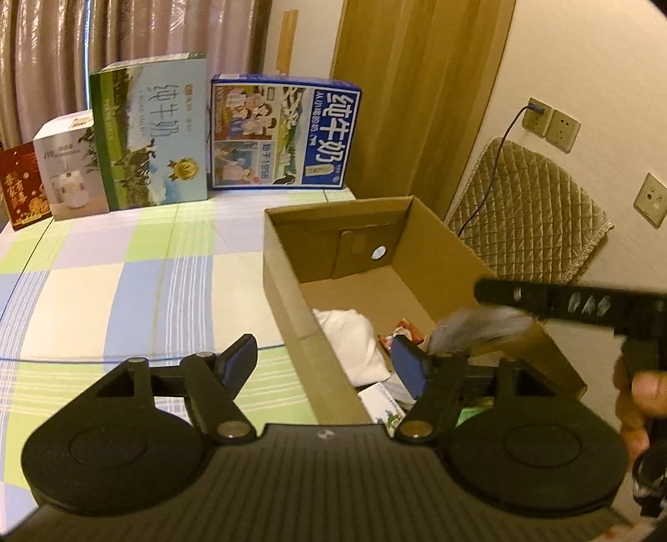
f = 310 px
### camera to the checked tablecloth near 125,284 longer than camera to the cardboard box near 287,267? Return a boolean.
true

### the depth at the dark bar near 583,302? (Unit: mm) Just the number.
114

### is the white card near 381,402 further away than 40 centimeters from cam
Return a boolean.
false

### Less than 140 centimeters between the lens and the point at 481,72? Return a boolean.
true

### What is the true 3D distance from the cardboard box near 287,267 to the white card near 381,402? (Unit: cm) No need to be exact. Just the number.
16

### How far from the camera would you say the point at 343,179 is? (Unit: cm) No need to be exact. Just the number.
65

